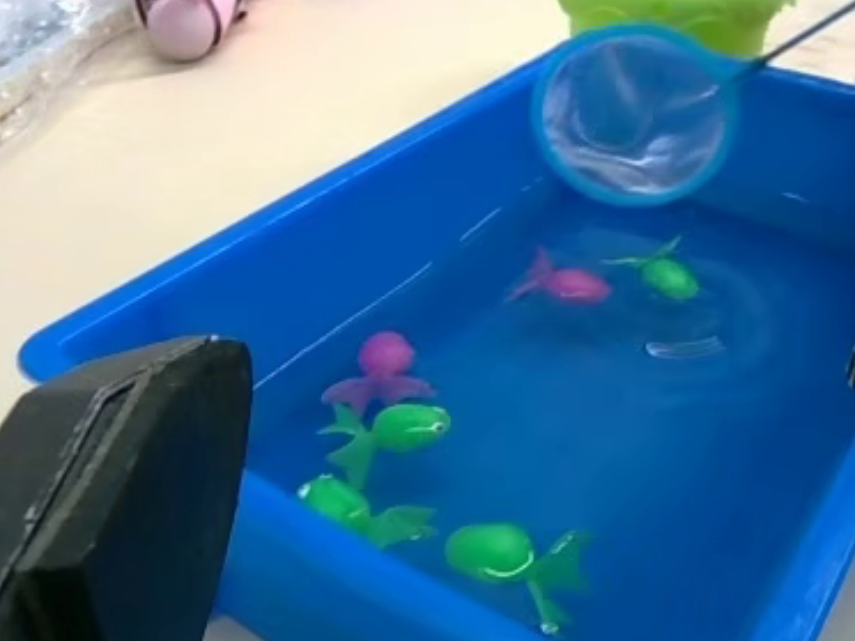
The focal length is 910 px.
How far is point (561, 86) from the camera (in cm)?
34.0
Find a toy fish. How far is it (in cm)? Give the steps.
Position in the image: (382, 428)
Endpoints: (329, 460), (412, 404)
Span in the image = sqrt((412 - 329)**2 + (460 - 404)**2) = 100 px
Real span ~ 3.1 cm
Distance from the camera = focal length * real span / span in the image = 910 * 3.1 / 100 = 28.2 cm
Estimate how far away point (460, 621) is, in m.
0.154
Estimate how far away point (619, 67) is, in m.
0.342
